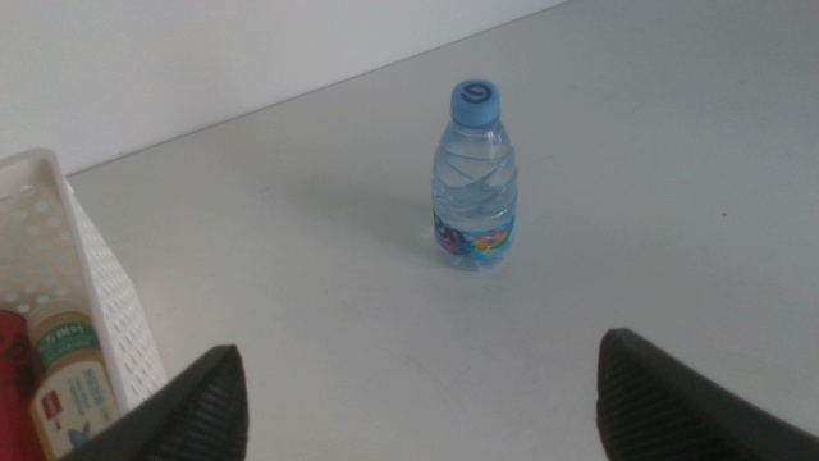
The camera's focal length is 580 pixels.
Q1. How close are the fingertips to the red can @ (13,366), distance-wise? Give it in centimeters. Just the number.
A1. 39.7

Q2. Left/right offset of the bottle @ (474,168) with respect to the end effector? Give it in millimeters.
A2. right 39

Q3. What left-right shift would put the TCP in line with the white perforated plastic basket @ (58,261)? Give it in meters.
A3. left 0.262

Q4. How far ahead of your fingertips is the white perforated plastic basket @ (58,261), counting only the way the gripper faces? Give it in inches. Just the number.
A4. 11.5

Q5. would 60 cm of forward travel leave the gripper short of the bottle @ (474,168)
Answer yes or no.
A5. No

